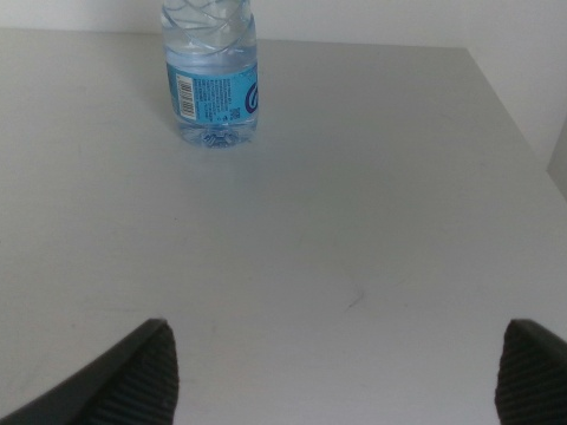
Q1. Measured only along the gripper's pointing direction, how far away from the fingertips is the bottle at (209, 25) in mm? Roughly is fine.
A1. 285 mm

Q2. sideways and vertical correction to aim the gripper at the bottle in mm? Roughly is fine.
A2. left 77 mm, up 68 mm

